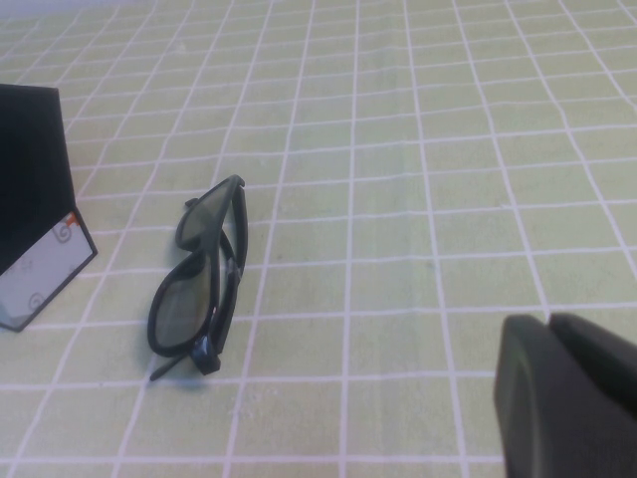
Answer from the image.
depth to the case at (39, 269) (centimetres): 33.8
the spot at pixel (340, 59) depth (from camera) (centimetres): 52.6
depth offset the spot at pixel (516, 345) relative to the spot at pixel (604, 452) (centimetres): 3.7
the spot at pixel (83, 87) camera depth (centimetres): 55.5
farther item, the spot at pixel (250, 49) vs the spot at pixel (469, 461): spot at pixel (250, 49)
